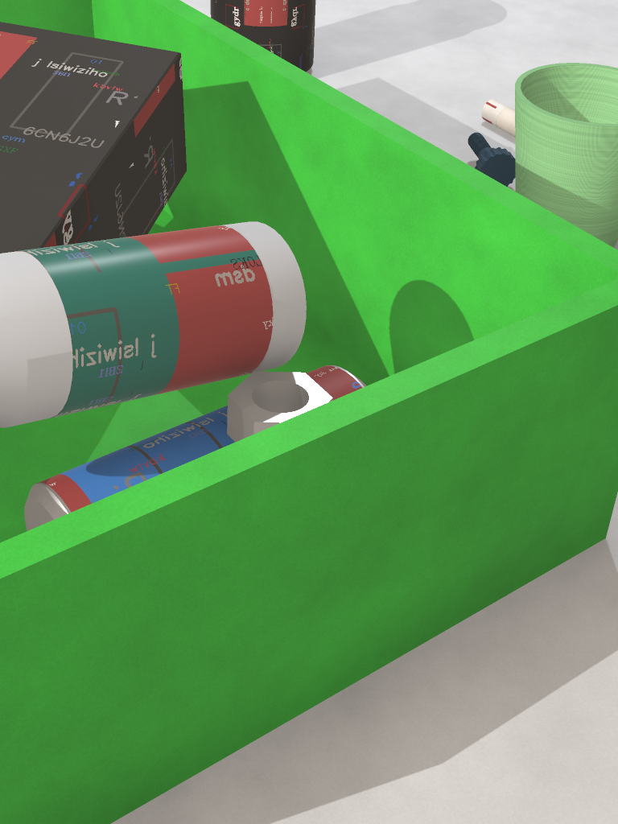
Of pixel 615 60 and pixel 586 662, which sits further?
pixel 615 60

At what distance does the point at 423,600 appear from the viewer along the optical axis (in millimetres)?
418

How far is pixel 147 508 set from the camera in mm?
309

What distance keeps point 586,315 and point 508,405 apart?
0.039m

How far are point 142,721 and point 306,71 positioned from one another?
574 mm

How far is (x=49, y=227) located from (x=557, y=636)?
23.7 cm

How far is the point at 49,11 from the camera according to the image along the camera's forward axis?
0.644 metres

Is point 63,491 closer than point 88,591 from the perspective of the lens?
No

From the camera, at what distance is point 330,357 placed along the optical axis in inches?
22.29

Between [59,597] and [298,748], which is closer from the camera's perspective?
[59,597]

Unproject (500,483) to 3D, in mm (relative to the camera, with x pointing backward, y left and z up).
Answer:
(-408, -65, -24)

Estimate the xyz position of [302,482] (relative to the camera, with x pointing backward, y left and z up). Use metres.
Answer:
(-0.341, 0.002, -0.020)

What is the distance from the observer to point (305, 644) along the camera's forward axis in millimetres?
387

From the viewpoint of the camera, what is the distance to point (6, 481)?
19.30 inches

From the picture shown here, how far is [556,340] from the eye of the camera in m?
0.382

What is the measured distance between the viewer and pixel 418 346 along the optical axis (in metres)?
0.520

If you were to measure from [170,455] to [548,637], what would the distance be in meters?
0.152
